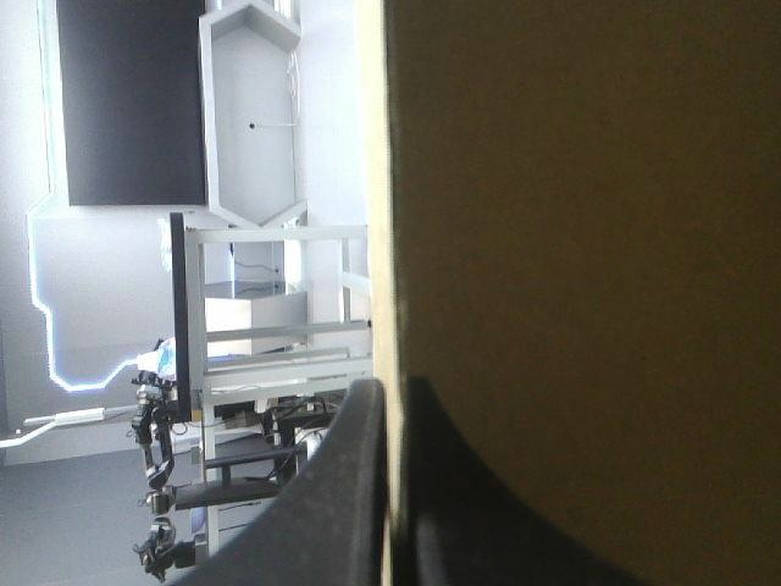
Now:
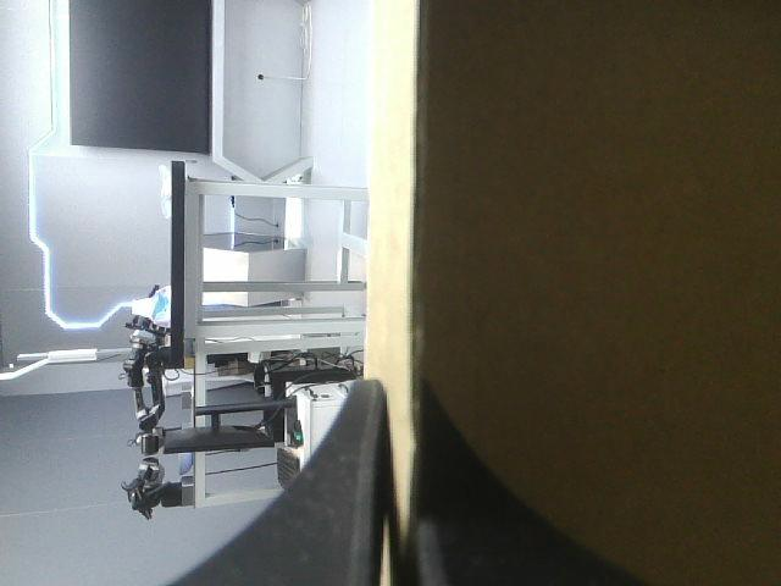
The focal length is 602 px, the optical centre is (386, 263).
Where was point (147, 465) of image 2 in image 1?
[158, 525]
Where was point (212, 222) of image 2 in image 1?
[213, 272]
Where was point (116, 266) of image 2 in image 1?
[118, 323]
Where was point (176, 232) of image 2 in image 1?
[177, 283]
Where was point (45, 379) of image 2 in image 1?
[53, 443]
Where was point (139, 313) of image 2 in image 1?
[145, 368]
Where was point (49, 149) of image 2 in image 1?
[48, 211]
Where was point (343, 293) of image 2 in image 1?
[346, 333]
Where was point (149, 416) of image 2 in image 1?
[159, 474]
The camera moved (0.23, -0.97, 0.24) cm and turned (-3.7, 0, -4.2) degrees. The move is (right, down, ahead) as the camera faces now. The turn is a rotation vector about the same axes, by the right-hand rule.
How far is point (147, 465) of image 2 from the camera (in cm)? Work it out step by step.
Same point in image 1: (158, 525)
Lens distortion: small
With the camera's turn undone = (158, 525) rotated by (3.7, 0, 4.2) degrees = (147, 463)
Parallax in y = 463 - 465 = -2 px, too small to triangulate
Depth ~ 283.6 cm
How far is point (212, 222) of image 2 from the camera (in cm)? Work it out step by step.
Same point in image 1: (213, 272)
Lens distortion: small
With the camera's turn undone = (213, 272) rotated by (3.7, 0, 4.2) degrees = (214, 220)
Parallax in x = 214 - 212 = 2 px, too small to triangulate
Depth ~ 445.0 cm
